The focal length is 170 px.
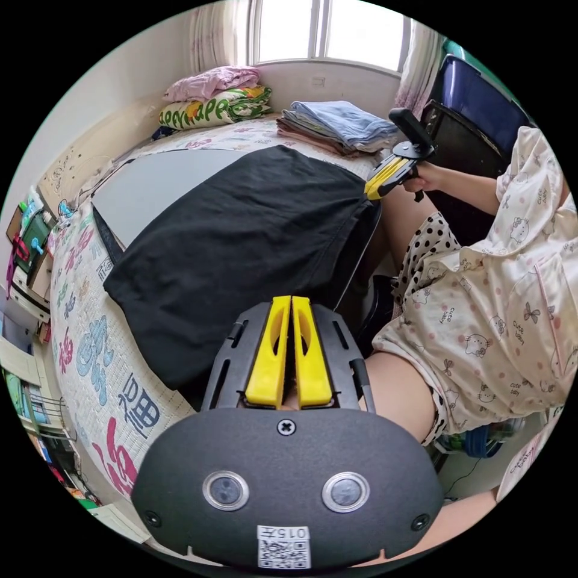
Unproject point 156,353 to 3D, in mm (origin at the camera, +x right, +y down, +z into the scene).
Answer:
(-288, 125, 281)

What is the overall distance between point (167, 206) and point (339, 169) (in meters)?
0.701

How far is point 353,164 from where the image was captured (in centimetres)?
68.4

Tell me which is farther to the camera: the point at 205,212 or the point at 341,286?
the point at 205,212

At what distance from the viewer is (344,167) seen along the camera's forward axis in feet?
2.140

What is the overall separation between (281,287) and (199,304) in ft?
0.597

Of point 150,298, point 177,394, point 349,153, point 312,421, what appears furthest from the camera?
point 349,153

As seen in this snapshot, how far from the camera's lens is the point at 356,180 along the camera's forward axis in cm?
55.7

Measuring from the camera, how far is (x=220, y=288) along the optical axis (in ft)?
1.151

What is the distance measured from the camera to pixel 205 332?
312mm

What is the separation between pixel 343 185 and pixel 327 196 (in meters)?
0.113

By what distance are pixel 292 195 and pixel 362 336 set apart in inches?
22.39

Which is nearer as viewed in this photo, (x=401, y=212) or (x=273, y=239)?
(x=273, y=239)

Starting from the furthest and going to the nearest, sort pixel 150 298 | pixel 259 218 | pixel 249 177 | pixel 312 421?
pixel 249 177
pixel 259 218
pixel 150 298
pixel 312 421

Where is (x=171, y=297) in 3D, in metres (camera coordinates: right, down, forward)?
(-0.279, 0.004, 0.340)

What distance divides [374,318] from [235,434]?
672 millimetres

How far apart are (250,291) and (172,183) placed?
0.695 meters

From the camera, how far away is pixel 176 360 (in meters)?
0.283

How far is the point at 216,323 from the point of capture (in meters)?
0.320

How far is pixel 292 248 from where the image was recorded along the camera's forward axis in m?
0.399

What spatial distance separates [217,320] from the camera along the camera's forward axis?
0.323 metres

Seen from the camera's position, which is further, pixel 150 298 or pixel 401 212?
pixel 401 212

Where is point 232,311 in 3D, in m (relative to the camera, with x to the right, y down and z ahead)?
(-0.119, 0.033, 0.331)
